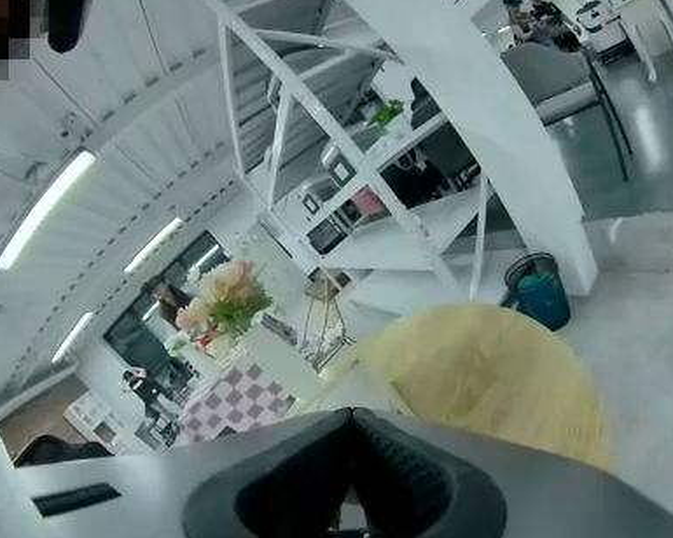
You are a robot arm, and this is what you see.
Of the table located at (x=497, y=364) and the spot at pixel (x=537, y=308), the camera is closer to the table located at (x=497, y=364).
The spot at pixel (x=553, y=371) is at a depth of 23 cm.
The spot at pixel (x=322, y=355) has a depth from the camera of 132 cm.
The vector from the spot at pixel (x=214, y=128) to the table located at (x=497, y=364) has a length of 402 cm.
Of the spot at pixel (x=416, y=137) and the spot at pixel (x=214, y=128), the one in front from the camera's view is the spot at pixel (x=416, y=137).
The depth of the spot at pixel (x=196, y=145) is 329 cm.
